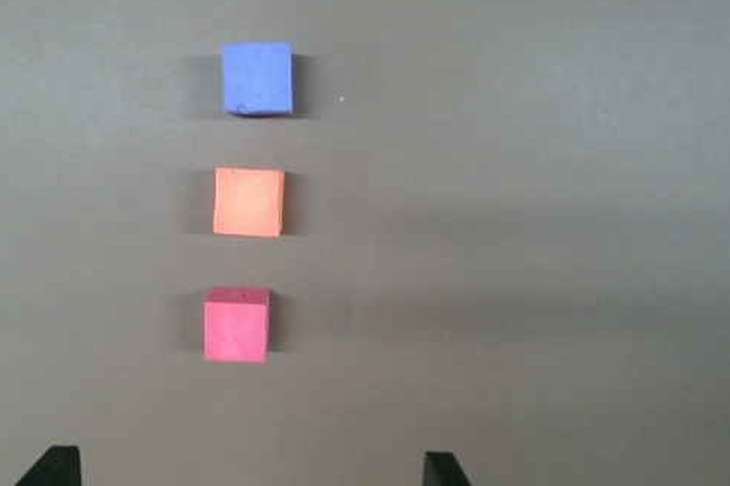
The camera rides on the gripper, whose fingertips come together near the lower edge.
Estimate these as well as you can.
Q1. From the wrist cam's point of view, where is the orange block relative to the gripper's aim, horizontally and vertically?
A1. Move 0.028 m to the left and 0.088 m up to align with the orange block.

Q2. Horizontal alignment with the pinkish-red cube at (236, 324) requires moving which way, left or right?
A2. Left, that's it.

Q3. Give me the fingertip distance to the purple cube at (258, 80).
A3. Distance is 0.420 m.

